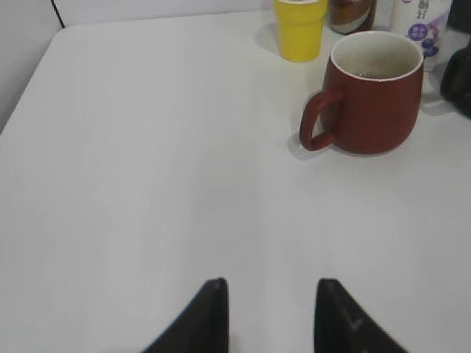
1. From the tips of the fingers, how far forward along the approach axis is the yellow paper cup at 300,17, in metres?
It's 0.405 m.
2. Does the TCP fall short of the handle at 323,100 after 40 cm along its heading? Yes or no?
No
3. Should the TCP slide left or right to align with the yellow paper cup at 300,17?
Right, as far as I can tell.
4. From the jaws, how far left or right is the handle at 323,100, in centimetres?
Probably 4.8 cm to the right.
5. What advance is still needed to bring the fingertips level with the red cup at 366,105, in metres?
0.266 m in the pointing direction.
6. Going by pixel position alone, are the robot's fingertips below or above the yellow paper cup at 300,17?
In the photo, the robot's fingertips are below the yellow paper cup at 300,17.
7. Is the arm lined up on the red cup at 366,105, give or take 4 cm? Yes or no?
No
